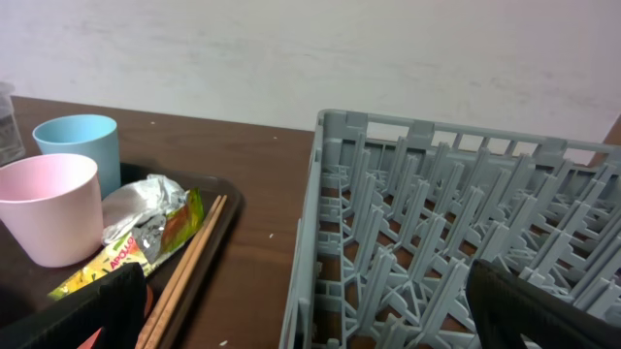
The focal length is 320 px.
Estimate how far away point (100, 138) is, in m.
0.322
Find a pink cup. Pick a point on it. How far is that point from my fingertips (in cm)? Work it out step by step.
Where the fingertips would meet: pixel (306, 288), depth: about 9.5 cm
Pink cup: pixel (61, 175), depth: about 28.6 cm
Forward = object depth - fingertip depth = 28.6 - 9.5 = 19.1 cm
Right of the fingertips: about -22.5 cm
Down from the fingertips: about -3.2 cm
Straight-line distance = sqrt(forward^2 + right^2 + down^2) = sqrt(19.1^2 + (-22.5)^2 + (-3.2)^2) = 29.7 cm
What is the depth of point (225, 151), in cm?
51.0
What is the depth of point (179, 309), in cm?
25.5
